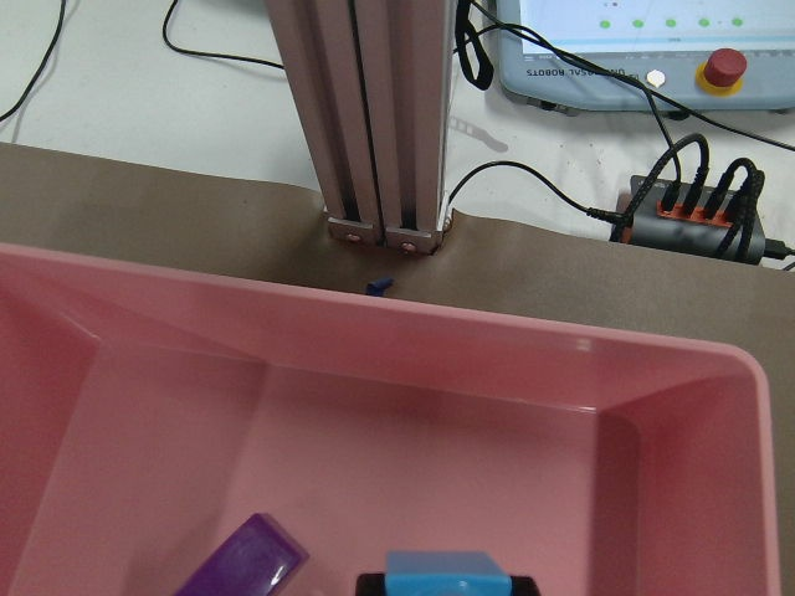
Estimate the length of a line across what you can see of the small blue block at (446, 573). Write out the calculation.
Actual size ~ 3.1 cm
Edge pixels: (386, 573), (506, 573)
Size in the image = 506 - 386 = 120 px
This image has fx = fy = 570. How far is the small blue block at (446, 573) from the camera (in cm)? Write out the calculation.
Depth = focal length * actual size / size in the image = 570 * 3.1 / 120 = 14.7 cm
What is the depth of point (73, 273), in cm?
24.5
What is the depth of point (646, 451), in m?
0.29
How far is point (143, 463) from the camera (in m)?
0.30
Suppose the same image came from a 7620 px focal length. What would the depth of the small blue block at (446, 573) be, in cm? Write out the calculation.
Depth = focal length * actual size / size in the image = 7620 * 3.1 / 120 = 196.8 cm
